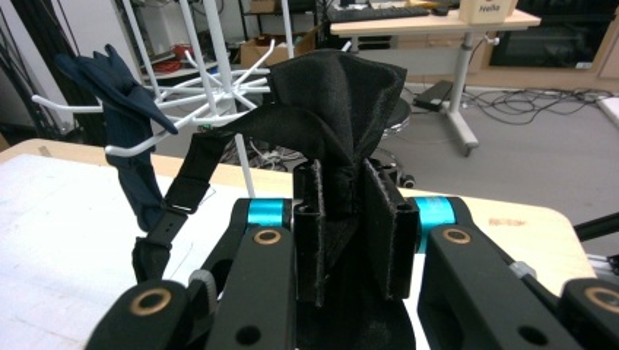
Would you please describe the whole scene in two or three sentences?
A two-fingered gripper holds a bunched piece of black fabric with a strap above a table with a pale wooden edge. Behind it, a pronged rack has a dark blue cloth item hanging from it. The background looks like a workroom, with a desk, boxes and loose cables on a grey floor.
Ranking the bunched black mask at pixel (343, 95) and the surface at (590, 91) by distance from the camera, which comes out farther?
The surface at (590, 91) is more distant.
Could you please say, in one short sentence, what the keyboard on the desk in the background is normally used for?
It is normally used for typing on a computer.
Find the depth of the surface at (323, 117). Roughly is fine.
The depth is 4 inches.
Compute the norm of the vector from the surface at (228, 31) to the bunched black mask at pixel (343, 95). Roughly is fine.
My estimate is 138 inches.
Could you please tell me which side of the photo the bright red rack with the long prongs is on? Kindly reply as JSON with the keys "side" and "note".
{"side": "left", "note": "The rack with the long prongs is white, not bright red."}
